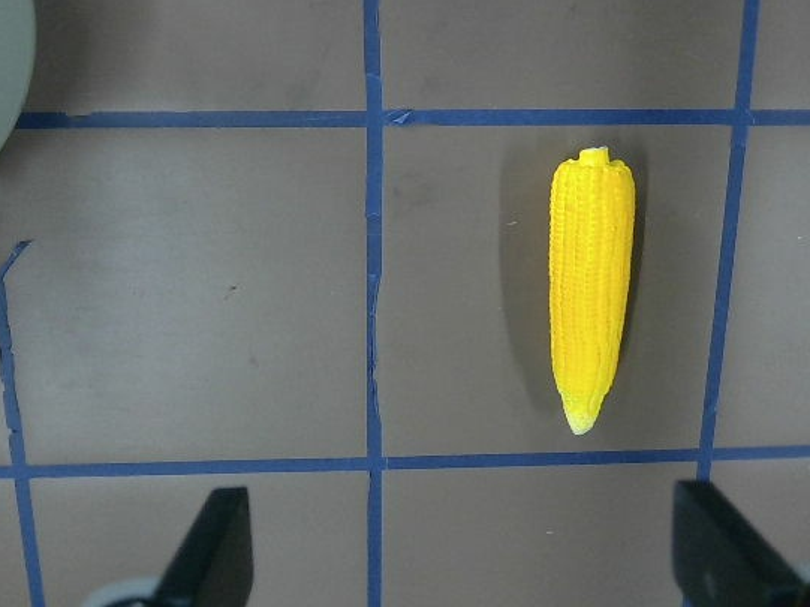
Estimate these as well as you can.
| fingertips → the corn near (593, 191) | 284 millimetres. |
